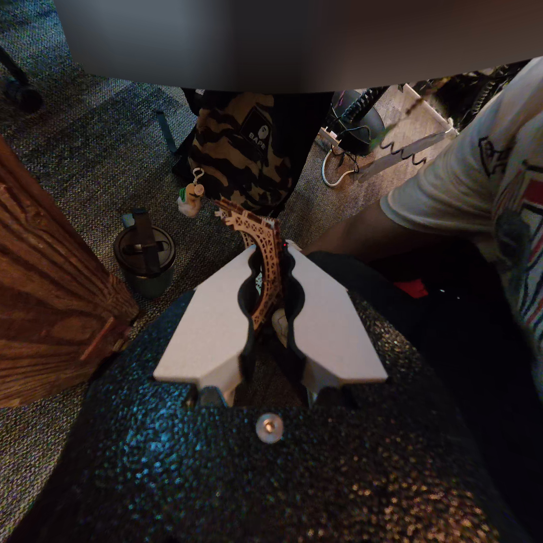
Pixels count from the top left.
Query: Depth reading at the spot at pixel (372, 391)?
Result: 61 millimetres
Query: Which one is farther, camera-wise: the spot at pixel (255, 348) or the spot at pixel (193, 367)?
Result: the spot at pixel (255, 348)
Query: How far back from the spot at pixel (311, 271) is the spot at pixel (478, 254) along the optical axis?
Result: 206 millimetres
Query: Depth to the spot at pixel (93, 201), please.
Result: 650 millimetres
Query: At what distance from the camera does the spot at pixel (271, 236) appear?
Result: 124 millimetres
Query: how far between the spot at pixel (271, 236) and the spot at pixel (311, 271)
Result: 31 millimetres
